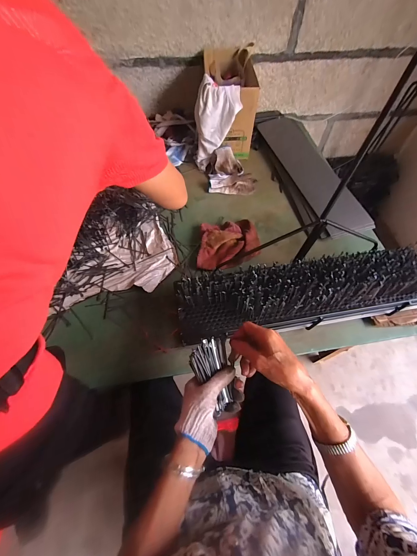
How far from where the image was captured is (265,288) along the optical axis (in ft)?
1.654

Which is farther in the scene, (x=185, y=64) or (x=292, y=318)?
(x=185, y=64)

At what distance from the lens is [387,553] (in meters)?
0.263

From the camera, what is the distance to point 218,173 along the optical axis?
2.862 feet

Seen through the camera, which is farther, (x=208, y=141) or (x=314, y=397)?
(x=208, y=141)

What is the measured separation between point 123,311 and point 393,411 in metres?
1.214

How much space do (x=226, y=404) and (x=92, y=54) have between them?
1.733 feet

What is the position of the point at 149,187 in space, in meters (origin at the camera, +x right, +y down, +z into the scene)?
(-0.130, -0.198, 0.530)

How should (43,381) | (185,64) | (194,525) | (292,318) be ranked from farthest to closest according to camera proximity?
(185,64) > (292,318) > (194,525) > (43,381)

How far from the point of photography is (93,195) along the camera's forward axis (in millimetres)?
354

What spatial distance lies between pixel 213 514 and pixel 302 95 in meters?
1.422

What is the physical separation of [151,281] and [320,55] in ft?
3.674

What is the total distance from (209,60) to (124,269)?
84.1 centimetres

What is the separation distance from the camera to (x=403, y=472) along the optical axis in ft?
3.076

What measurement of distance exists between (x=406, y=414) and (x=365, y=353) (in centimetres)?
27.6

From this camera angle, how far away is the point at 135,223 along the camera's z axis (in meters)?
0.762

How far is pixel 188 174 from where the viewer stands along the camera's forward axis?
0.887 meters

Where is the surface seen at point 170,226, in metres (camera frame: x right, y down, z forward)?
(-0.120, -0.164, 0.768)

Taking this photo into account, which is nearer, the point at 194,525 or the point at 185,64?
the point at 194,525

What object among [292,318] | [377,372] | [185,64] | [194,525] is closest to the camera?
[194,525]

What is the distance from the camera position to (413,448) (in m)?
0.984

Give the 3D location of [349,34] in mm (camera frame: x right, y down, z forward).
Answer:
(535, -924, 917)

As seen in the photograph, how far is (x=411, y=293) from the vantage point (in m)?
0.561
